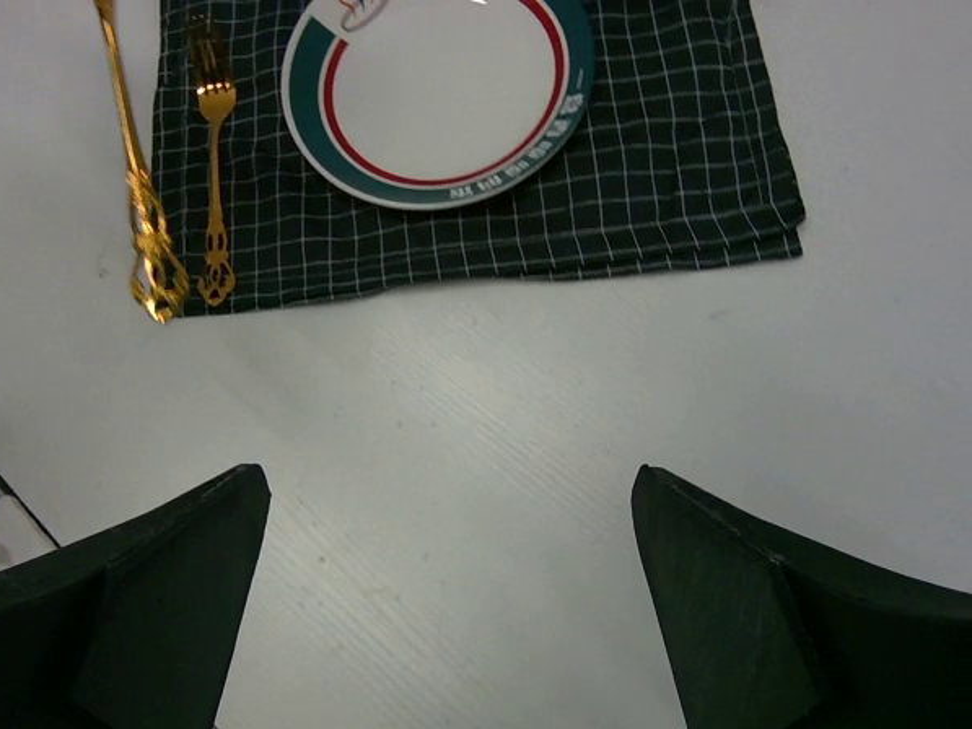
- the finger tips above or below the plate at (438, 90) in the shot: below
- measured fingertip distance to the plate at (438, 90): 34.1 cm
